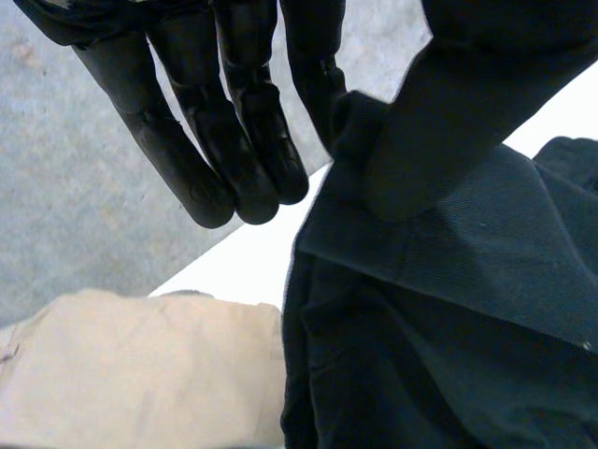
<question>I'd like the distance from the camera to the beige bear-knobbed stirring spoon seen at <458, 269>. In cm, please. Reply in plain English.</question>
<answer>I don't see any beige bear-knobbed stirring spoon in this image.</answer>
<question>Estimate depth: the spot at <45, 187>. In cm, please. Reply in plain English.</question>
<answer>Roughly 50.5 centimeters from the viewpoint.</answer>
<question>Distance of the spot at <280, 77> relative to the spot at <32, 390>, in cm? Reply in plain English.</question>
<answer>That's roughly 58.8 centimeters.</answer>
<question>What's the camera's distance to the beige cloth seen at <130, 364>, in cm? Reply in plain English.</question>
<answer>32.0 centimeters or so.</answer>
